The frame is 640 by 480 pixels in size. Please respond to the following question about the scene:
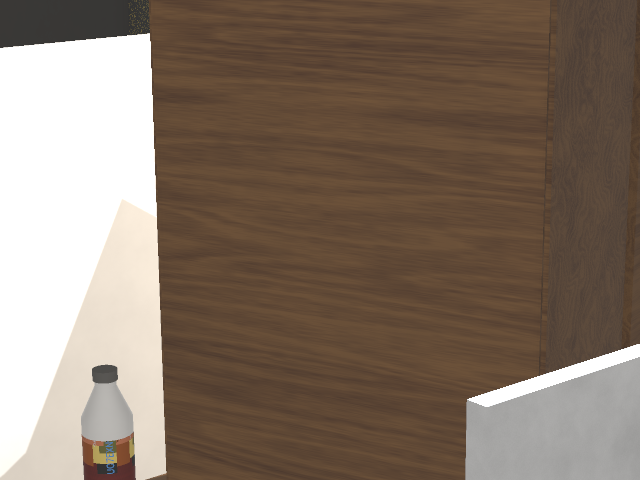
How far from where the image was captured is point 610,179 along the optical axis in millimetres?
1458

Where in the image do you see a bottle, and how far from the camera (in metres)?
[107, 430], 1.751 metres

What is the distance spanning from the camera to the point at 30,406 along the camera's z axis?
2.033m

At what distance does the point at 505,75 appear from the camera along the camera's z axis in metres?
1.301

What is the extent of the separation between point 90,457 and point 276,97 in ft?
1.879

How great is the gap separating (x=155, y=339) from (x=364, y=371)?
75.5 centimetres

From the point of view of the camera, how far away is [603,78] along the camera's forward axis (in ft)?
4.600

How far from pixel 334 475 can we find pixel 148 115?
0.748m

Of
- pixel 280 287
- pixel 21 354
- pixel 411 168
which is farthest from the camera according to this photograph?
pixel 21 354

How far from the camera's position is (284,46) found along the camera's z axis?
4.600 feet

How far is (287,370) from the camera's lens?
4.873ft

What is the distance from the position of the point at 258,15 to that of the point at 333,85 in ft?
0.331

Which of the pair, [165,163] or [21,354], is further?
[21,354]

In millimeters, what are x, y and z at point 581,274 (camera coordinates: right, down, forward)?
(248, 33, 1412)

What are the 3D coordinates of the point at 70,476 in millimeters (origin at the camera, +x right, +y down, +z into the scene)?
(-351, 333, 2096)

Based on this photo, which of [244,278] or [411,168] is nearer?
[411,168]

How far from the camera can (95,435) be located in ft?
5.754

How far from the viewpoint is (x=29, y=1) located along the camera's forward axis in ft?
15.943
